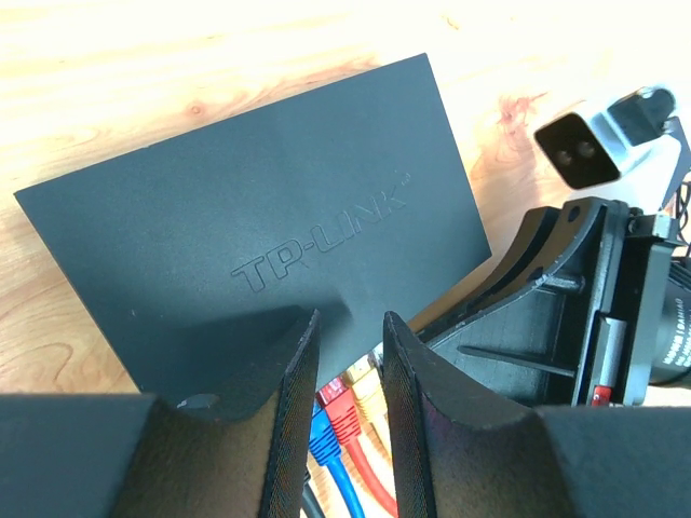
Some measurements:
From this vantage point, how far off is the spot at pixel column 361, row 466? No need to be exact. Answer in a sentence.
Along the camera's viewing axis, the spot at pixel column 361, row 466 is 19 centimeters out.
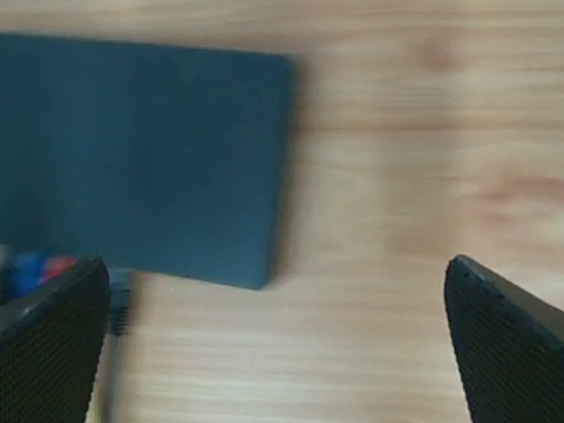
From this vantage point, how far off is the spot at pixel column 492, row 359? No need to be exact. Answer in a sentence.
Along the camera's viewing axis, the spot at pixel column 492, row 359 is 12 centimeters out.
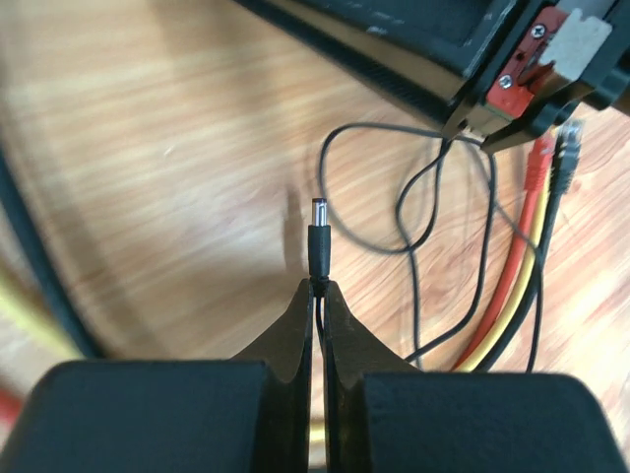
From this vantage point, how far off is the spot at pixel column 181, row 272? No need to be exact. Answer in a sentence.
Along the camera's viewing axis, the spot at pixel column 181, row 272 is 13 centimeters out.
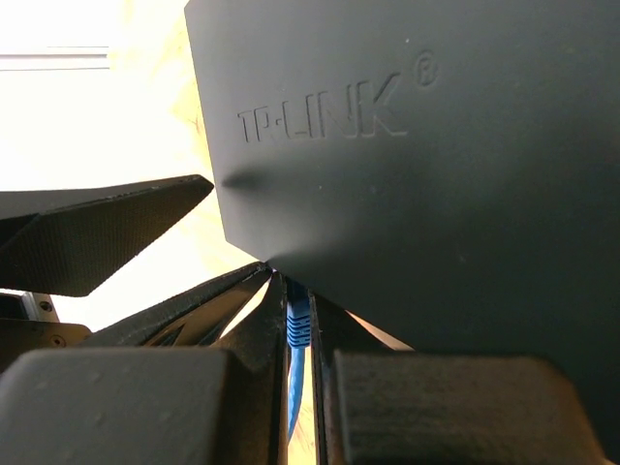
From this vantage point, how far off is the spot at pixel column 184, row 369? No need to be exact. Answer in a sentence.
Along the camera's viewing axis, the spot at pixel column 184, row 369 is 3 centimeters out.
